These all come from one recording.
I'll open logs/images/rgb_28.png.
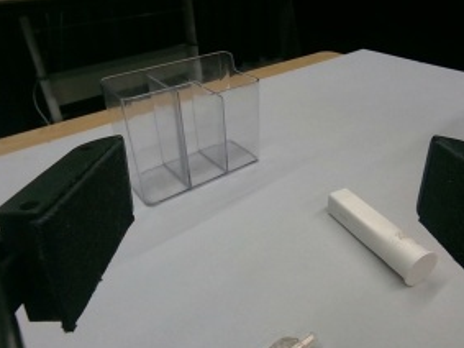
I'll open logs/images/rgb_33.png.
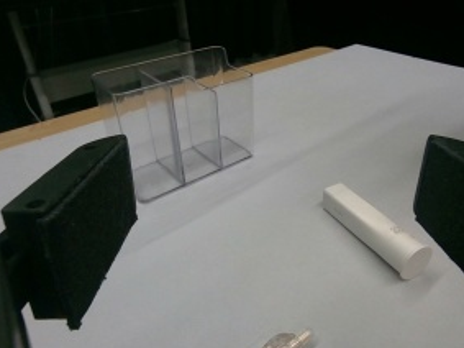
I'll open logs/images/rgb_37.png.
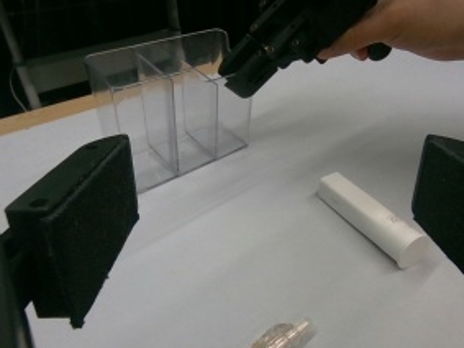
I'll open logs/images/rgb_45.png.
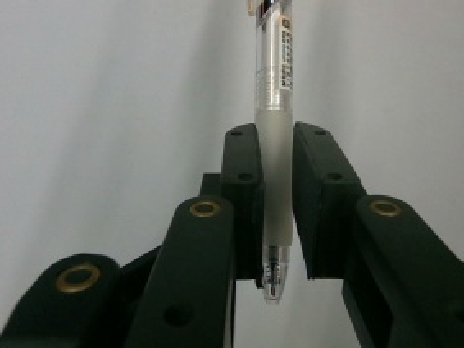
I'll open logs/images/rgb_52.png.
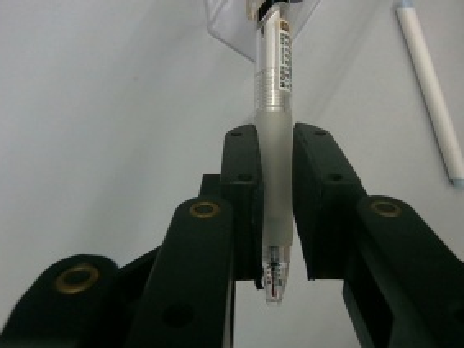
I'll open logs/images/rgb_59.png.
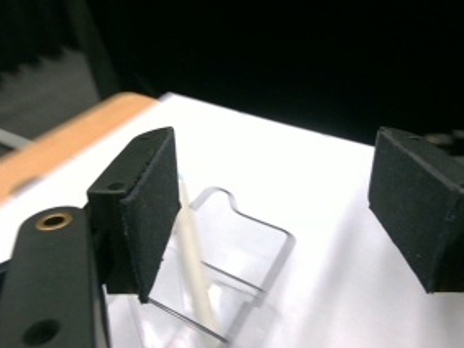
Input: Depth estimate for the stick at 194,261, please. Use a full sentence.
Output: The picture puts the stick at 194,261 at a depth of 207 mm.
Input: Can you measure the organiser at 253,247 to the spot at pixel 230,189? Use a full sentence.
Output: The actual distance between the organiser at 253,247 and the spot at pixel 230,189 is close to 150 mm.
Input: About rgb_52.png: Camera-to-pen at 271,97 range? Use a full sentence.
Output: The pen at 271,97 is at a depth of 108 mm.
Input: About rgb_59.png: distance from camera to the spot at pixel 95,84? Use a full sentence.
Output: Measured from the camera, the spot at pixel 95,84 is 1490 mm away.
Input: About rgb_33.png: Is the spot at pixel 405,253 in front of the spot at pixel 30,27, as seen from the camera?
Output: Yes
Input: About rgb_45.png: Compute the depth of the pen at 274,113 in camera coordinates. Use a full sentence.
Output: Looking through the camera, the pen at 274,113 is about 104 mm away.
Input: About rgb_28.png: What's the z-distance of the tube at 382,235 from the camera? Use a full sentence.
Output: The tube at 382,235 has a depth from the camera of 243 mm.
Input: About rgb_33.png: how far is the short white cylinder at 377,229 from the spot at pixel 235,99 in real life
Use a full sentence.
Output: The distance separating the spot at pixel 235,99 and the short white cylinder at 377,229 is roughly 168 mm.
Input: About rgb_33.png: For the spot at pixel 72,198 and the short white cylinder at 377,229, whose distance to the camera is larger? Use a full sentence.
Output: Of the spot at pixel 72,198 and the short white cylinder at 377,229, the one farther from the camera is the short white cylinder at 377,229.
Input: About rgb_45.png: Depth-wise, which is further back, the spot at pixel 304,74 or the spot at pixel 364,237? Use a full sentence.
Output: When the spot at pixel 304,74 and the spot at pixel 364,237 are compared by camera distance, the farther is the spot at pixel 304,74.
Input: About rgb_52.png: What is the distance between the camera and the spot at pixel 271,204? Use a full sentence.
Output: The spot at pixel 271,204 has a depth from the camera of 105 mm.
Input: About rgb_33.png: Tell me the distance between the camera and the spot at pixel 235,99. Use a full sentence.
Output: The spot at pixel 235,99 is at a depth of 328 mm.
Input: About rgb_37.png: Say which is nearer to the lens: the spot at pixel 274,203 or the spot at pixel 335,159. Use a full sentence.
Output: Between the spot at pixel 274,203 and the spot at pixel 335,159, the one more in the foreground is the spot at pixel 274,203.
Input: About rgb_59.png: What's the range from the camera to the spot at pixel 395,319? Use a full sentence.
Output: The spot at pixel 395,319 lies at roughly 271 mm from the camera.
